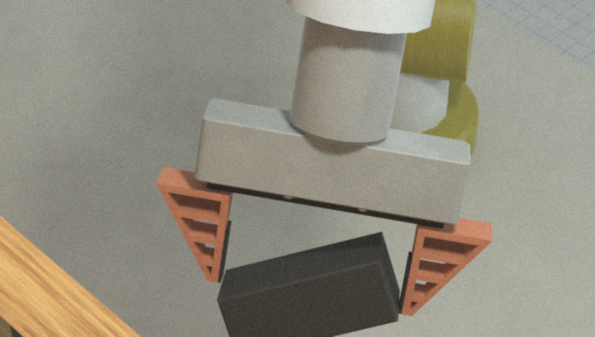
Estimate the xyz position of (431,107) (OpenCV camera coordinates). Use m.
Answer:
(0.098, -0.044, 1.262)

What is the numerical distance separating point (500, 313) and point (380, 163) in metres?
0.447

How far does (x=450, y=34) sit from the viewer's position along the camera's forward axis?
1192 mm

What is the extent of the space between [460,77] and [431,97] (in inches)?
1.65

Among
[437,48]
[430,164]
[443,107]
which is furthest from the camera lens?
[443,107]

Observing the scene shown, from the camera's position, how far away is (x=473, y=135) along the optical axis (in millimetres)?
1288

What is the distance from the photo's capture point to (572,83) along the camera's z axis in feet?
4.475

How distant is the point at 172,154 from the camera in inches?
51.58

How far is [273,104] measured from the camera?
1.349 m

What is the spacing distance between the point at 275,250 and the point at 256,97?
0.164 metres

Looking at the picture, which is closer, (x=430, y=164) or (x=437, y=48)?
(x=430, y=164)

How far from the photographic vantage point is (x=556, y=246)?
123.9 centimetres

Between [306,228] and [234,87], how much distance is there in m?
0.163

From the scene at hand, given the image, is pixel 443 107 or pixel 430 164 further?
pixel 443 107

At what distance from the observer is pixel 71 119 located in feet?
4.393

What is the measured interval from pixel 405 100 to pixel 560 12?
5.253 ft

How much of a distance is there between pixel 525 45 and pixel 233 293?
0.653m

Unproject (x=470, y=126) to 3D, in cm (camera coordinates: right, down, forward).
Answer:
(12.7, -3.1, 128.0)

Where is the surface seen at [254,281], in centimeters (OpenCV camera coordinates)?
(-2.0, 5.3, 80.6)

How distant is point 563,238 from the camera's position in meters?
1.245

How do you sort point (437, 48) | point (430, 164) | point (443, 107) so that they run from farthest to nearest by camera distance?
1. point (443, 107)
2. point (437, 48)
3. point (430, 164)

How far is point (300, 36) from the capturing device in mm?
1407
